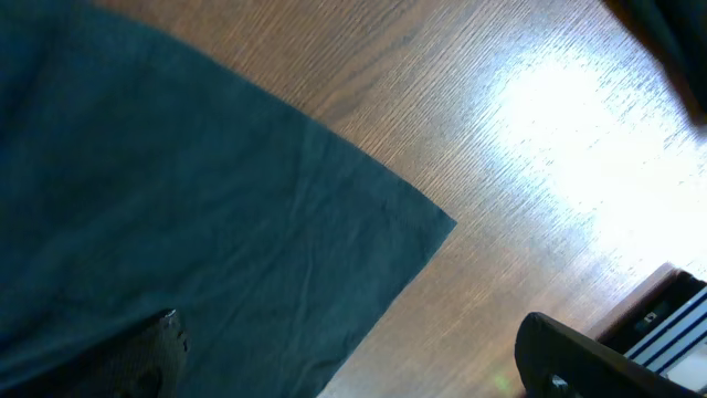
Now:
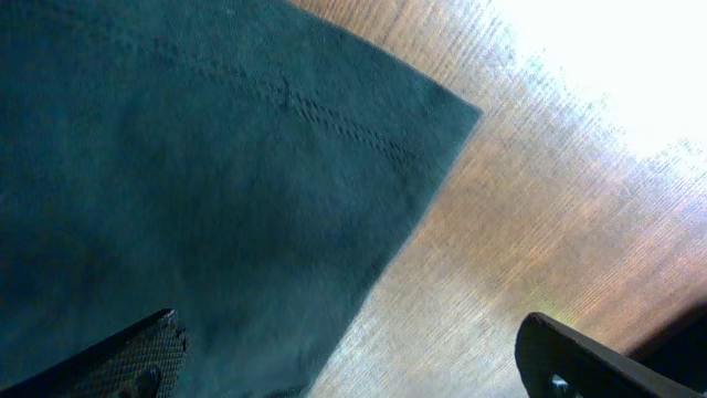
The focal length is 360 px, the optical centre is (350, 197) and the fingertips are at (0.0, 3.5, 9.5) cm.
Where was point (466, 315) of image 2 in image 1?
[438, 332]
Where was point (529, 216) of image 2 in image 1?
[476, 277]
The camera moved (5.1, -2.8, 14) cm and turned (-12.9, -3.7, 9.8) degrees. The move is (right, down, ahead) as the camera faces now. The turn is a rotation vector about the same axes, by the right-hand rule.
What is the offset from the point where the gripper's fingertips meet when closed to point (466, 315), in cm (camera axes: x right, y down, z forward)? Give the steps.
Match in image 1: (438, 332)
Lens distortion: small
With the camera's turn undone = (438, 332) rotated by (12.9, 3.7, -9.8) degrees = (472, 229)
Disparity in y = 229 - 315 = -86 px
Pixels from centre = 229 - 197 = 32 px
Depth = (focal length * move down - pixels from centre * move ahead) / disparity = (360 * (-2.8) - 32 * 14) / (-86) = (-1008 - 448) / (-86) = -1456 / (-86) = 16.9 cm
Right of the camera = (x - centre x) * depth / focal length = (466 - 350) * 16.9 / 360 = 5.4 cm
Down from the camera = (y - centre y) * depth / focal length = (315 - 197) * 16.9 / 360 = 5.5 cm
Offset = (right, down, depth) - fingertips = (5.4, 5.5, 16.9) - (0.0, 3.5, 9.5) = (5.4, 2.0, 7.4) cm
Between the fingers? no
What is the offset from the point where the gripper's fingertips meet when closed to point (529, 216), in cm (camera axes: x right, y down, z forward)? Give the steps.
Match in image 1: (476, 277)
Lens distortion: small
With the camera's turn undone = (476, 277) rotated by (12.9, 3.7, -9.8) degrees = (505, 171)
Disparity in y = 171 - 216 = -45 px
Pixels from centre = 171 - 197 = -26 px
Depth = (focal length * move down - pixels from centre * move ahead) / disparity = (360 * (-2.8) - (-26) * 14) / (-45) = (-1008 - (-364)) / (-45) = -644 / (-45) = 14.3 cm
Right of the camera = (x - centre x) * depth / focal length = (529 - 350) * 14.3 / 360 = 7.1 cm
Down from the camera = (y - centre y) * depth / focal length = (216 - 197) * 14.3 / 360 = 0.8 cm
Offset = (right, down, depth) - fingertips = (7.1, 0.8, 14.3) - (0.0, 3.5, 9.5) = (7.1, -2.7, 4.8) cm
Between the fingers? no
